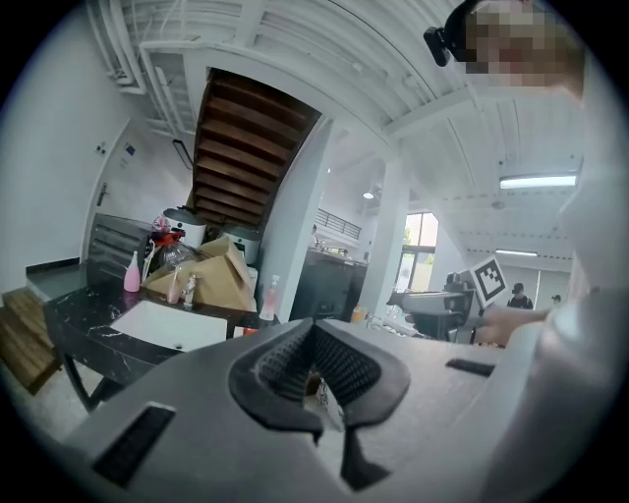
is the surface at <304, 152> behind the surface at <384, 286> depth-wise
Yes.
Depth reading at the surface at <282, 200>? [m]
2.31 meters.
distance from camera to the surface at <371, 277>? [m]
1.51 meters.
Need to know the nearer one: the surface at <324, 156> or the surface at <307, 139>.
The surface at <324, 156>.
